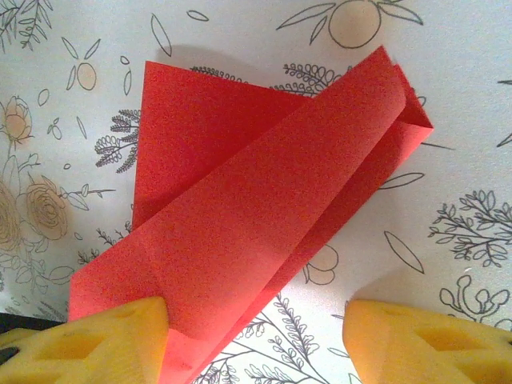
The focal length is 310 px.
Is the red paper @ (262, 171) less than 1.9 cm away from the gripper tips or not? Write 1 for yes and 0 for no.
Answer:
0
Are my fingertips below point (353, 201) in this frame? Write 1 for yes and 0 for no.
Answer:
1
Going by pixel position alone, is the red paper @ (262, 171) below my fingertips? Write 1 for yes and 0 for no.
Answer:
0
